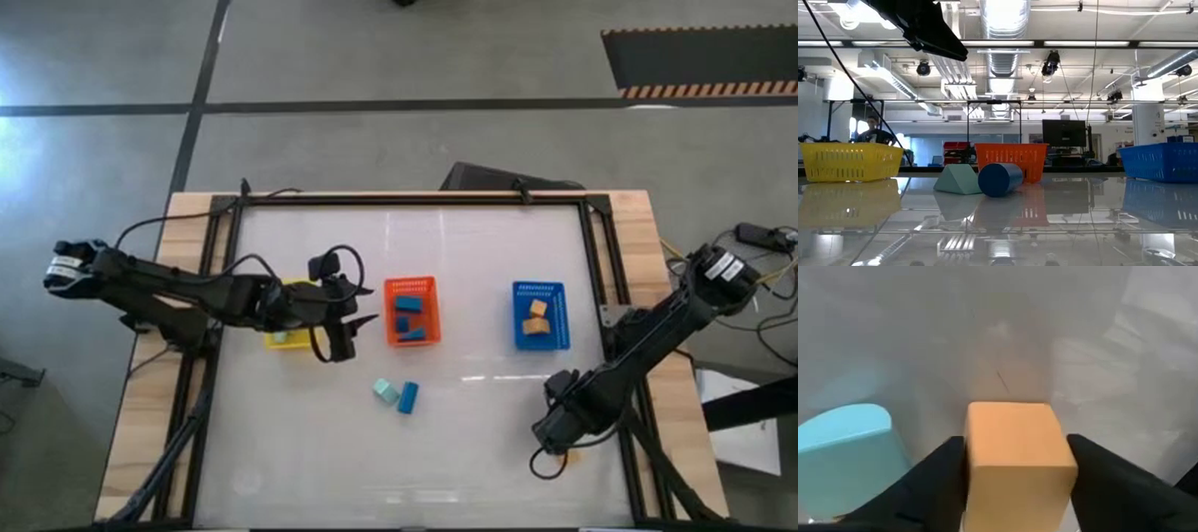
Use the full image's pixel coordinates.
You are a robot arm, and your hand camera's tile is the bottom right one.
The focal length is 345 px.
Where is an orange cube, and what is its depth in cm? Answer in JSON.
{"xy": [1014, 476], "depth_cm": 9.2}
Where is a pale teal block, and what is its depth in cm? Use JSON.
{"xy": [842, 466], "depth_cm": 10.8}
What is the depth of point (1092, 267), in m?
0.098
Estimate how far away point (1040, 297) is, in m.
0.102
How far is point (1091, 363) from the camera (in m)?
0.116
